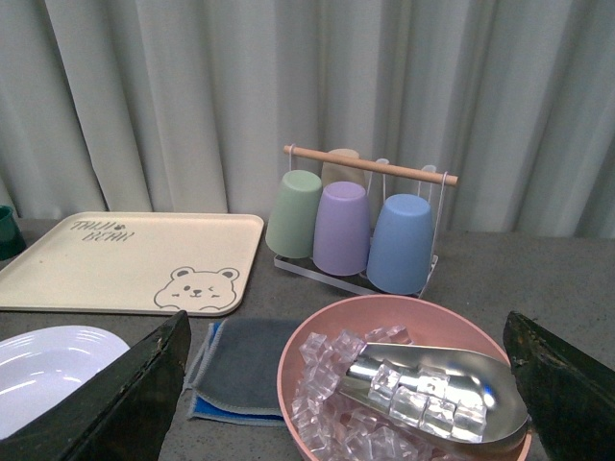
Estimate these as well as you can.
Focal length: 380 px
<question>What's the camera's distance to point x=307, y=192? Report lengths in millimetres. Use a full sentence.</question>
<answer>Point x=307, y=192 sits 486 millimetres from the camera.</answer>
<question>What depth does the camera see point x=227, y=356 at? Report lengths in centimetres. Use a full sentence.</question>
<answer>The camera is separated from point x=227, y=356 by 43.6 centimetres.</answer>
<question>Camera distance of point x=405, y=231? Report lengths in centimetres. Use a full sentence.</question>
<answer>The camera is separated from point x=405, y=231 by 42.9 centimetres.</answer>
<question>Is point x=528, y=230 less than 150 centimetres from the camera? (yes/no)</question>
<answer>Yes</answer>
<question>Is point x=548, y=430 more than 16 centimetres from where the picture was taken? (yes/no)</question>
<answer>No</answer>
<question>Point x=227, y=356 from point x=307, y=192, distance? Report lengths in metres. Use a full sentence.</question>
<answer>The segment joining point x=227, y=356 and point x=307, y=192 has a length of 0.220 metres.</answer>
